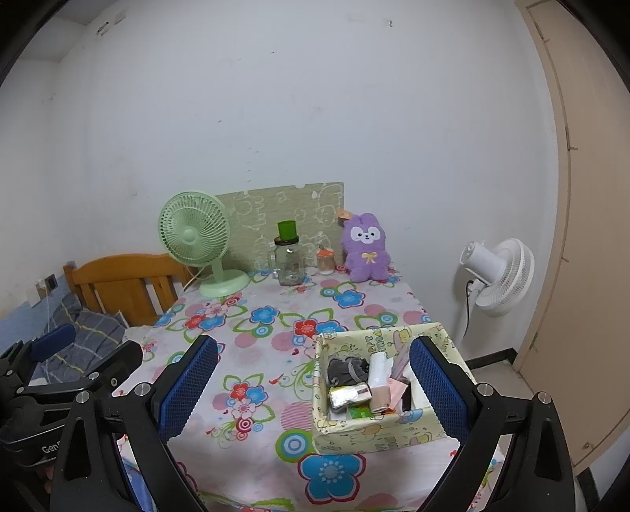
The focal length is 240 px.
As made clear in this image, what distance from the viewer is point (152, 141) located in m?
0.656

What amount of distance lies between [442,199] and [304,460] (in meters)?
0.844

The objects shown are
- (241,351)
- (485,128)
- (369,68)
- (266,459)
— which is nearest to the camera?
(266,459)

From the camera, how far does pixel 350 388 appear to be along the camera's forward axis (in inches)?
10.50

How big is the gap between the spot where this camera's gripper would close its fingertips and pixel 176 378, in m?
0.076

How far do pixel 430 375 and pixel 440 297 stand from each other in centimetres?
93.4

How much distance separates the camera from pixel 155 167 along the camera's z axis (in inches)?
27.45

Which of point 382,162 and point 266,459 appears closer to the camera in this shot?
point 266,459

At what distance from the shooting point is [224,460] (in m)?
0.240

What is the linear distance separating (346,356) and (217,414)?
230 mm

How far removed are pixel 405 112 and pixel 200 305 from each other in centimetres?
88.1

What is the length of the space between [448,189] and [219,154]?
31.12 inches

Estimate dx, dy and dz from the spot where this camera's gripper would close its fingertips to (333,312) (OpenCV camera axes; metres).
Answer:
(0.048, 0.064, 0.443)

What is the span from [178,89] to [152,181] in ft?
1.174

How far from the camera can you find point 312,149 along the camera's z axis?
69.5 cm

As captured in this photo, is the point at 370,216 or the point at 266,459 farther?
the point at 370,216

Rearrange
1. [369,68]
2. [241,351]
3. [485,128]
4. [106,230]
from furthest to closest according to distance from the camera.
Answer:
[106,230]
[485,128]
[369,68]
[241,351]

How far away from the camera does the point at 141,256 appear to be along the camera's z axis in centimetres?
80.0

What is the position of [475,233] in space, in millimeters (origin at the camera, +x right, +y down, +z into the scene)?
(628, -141, 783)

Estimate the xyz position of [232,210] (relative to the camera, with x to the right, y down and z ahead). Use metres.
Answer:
(-0.275, -0.200, 0.777)

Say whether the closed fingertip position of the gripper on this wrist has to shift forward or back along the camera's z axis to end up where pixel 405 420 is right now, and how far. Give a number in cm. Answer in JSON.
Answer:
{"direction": "forward", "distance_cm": 7.4}

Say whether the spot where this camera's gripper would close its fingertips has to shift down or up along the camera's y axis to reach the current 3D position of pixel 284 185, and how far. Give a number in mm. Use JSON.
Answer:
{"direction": "up", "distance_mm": 308}

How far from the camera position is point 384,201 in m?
0.756

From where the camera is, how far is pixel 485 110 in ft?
1.930

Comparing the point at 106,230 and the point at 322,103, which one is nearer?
the point at 322,103

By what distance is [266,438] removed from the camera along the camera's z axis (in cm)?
28.0

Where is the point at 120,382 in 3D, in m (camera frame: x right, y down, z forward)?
(-0.110, 0.064, 0.095)
